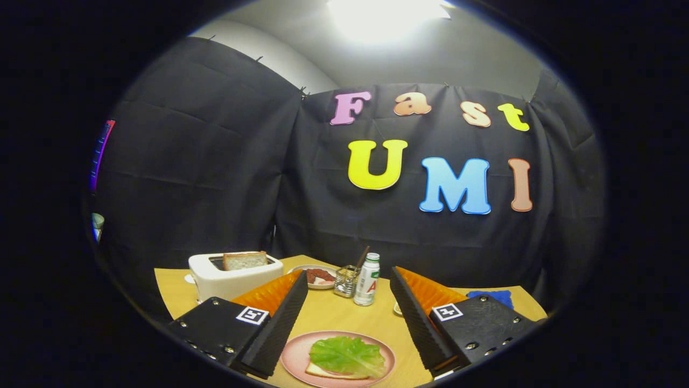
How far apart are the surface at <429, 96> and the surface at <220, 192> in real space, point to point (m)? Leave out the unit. 1.276
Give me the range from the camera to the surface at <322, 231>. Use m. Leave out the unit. 0.861
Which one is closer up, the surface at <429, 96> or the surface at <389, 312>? surface at <389, 312>
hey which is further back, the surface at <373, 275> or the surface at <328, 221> surface at <328, 221>
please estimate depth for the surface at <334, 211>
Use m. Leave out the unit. 0.857
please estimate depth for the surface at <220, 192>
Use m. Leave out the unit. 0.671
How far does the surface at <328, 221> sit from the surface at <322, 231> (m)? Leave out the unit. 0.073
